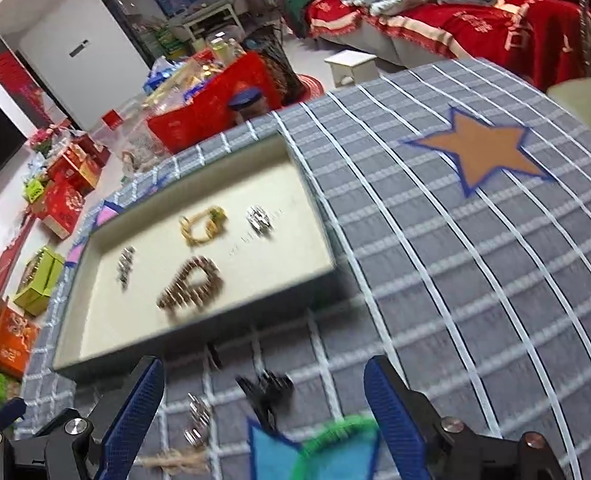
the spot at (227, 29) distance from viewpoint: 1099 millimeters.
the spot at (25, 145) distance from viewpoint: 2169 millimeters.
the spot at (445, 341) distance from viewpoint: 177 millimeters.
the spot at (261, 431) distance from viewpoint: 175 millimeters.
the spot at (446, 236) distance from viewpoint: 226 millimeters.
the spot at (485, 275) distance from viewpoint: 194 millimeters.
